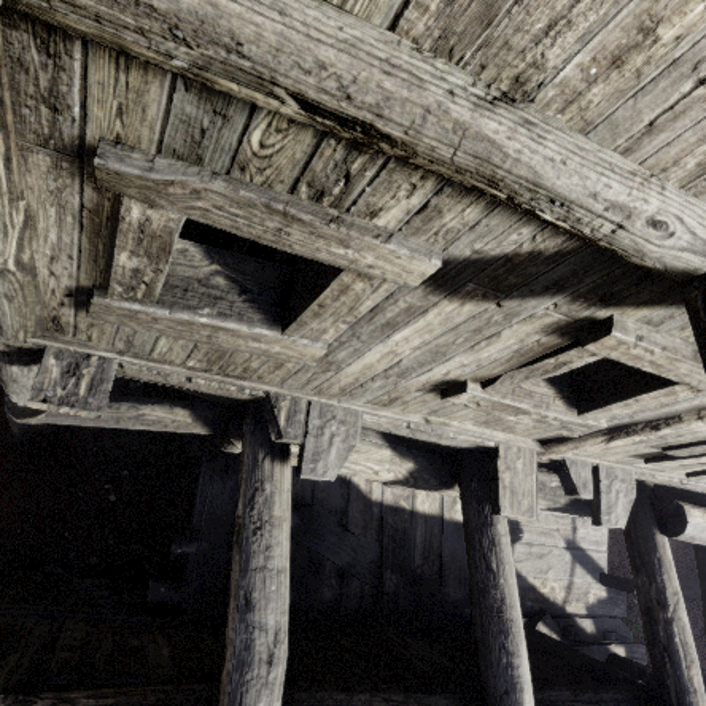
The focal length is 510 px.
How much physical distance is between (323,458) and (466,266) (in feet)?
7.12

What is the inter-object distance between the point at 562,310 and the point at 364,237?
121 centimetres

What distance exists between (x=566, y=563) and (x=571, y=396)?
6131 mm

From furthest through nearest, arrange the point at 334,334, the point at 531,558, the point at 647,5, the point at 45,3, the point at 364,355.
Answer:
the point at 531,558
the point at 364,355
the point at 334,334
the point at 647,5
the point at 45,3

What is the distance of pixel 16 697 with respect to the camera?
319cm

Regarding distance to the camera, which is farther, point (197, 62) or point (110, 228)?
point (110, 228)

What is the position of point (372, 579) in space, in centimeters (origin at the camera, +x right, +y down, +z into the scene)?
(25, 306, 704)

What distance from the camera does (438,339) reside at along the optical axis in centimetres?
300

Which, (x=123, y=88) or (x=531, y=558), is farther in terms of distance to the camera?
(x=531, y=558)

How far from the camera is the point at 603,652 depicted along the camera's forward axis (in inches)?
339

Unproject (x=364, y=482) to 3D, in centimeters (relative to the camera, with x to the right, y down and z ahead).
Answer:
(15, 183, 735)

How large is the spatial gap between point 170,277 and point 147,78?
1469mm

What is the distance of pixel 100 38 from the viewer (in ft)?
3.90

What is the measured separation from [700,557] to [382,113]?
329 inches

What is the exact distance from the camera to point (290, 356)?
316cm

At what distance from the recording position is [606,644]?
28.5ft

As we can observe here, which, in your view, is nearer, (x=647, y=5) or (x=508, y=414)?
(x=647, y=5)

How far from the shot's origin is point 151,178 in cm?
166

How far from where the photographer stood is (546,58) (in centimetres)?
135

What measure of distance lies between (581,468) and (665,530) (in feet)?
4.64

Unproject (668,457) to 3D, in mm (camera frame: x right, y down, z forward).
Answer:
(2877, 943, 4852)

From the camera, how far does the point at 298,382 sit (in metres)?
3.78

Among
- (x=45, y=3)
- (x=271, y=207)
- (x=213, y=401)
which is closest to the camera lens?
(x=45, y=3)
